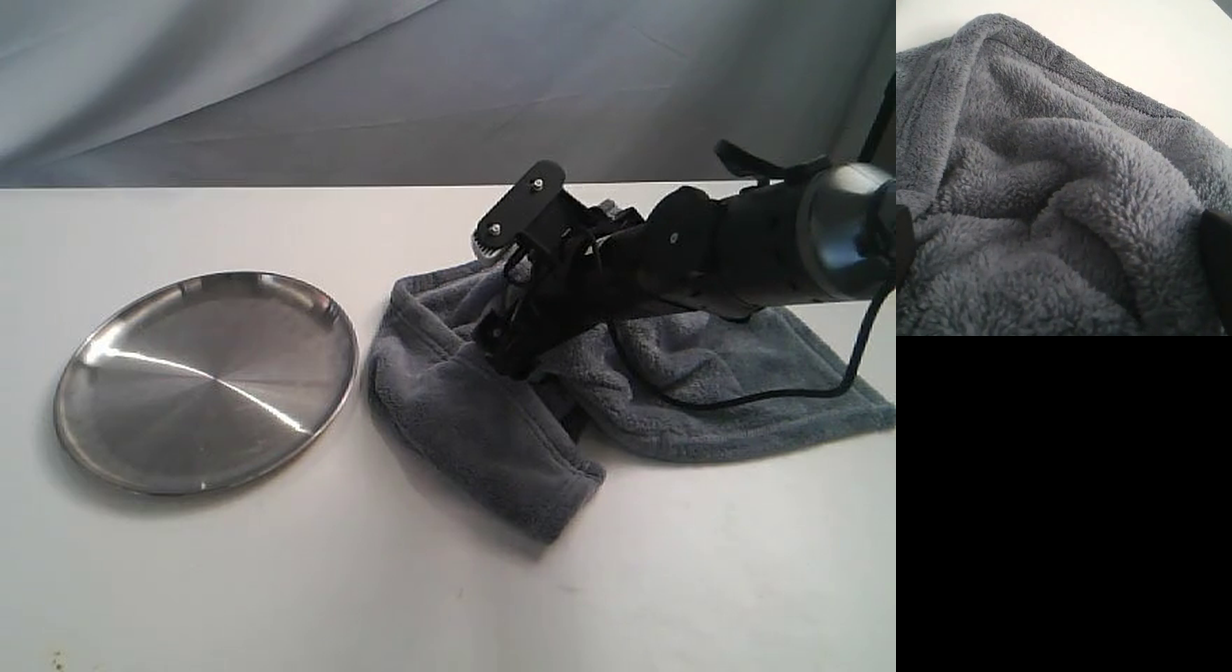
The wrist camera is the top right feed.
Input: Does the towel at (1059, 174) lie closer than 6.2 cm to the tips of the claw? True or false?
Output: true
